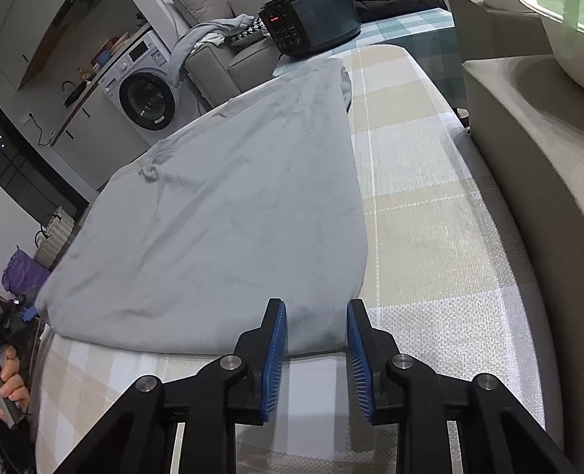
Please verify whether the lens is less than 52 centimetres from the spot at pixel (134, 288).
Yes.
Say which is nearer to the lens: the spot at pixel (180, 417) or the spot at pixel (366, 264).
The spot at pixel (180, 417).
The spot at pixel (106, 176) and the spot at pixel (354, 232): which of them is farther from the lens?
The spot at pixel (106, 176).
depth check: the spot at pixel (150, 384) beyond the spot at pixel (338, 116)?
No.
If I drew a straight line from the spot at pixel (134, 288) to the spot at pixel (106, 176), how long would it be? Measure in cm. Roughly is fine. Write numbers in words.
Two hundred eighty-seven centimetres.
